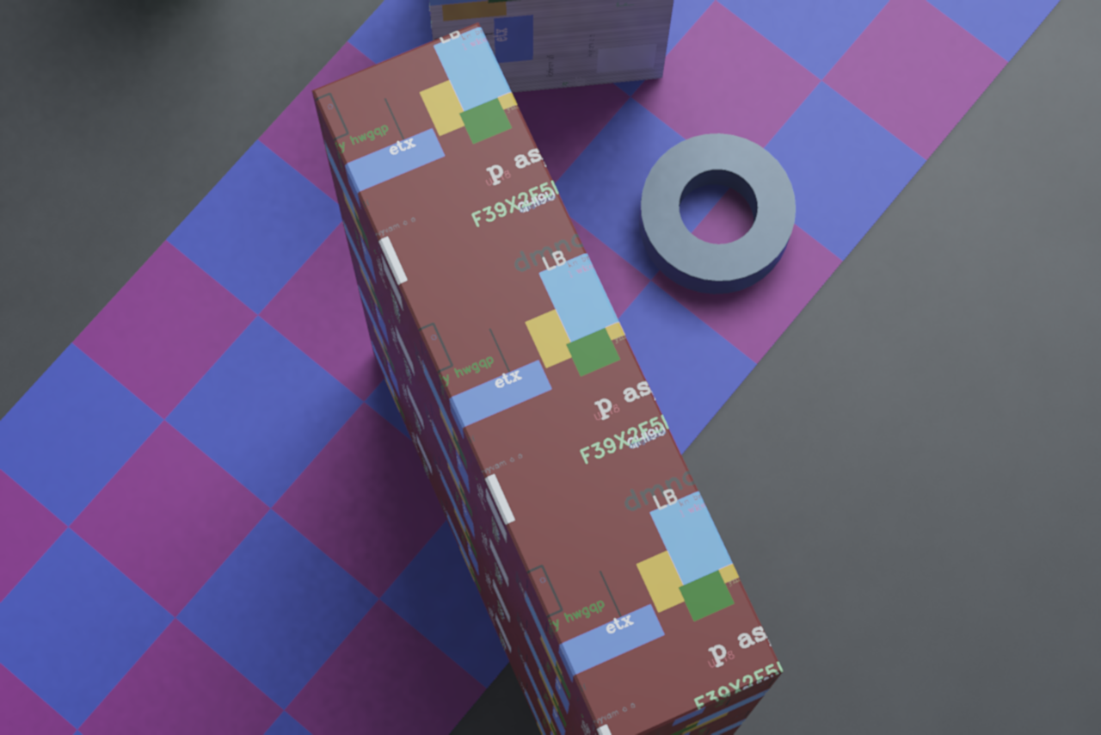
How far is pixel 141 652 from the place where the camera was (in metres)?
0.931

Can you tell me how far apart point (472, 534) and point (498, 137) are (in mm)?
185

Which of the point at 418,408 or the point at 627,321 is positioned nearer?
the point at 418,408

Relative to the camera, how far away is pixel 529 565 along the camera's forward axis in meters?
0.649

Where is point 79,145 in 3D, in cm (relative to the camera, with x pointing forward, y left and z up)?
(98.5, 19.5, 9.2)

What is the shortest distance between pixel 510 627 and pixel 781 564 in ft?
0.508

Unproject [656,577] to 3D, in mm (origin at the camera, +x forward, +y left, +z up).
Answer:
(648, -29, -57)

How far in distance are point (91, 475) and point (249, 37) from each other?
0.644 feet

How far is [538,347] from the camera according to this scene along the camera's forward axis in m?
0.665

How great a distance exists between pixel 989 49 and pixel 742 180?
12.5 cm

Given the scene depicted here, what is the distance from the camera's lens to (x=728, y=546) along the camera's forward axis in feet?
3.101

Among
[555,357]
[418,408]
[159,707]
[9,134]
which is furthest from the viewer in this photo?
[9,134]

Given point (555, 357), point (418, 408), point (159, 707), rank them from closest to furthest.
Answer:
point (555, 357) → point (418, 408) → point (159, 707)

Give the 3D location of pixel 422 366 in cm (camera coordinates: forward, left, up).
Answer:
(71.1, 3.8, 0.0)

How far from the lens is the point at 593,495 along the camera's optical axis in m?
0.654

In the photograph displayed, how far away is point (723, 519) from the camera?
948 mm

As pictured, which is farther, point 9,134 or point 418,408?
point 9,134

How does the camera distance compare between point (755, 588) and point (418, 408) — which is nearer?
point (418, 408)

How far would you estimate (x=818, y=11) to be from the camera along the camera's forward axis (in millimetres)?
1003

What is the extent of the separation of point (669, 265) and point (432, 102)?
0.945 ft

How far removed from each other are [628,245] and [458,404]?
32.6cm

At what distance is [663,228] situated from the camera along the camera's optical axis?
0.957 m

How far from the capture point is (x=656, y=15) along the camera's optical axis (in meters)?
0.929
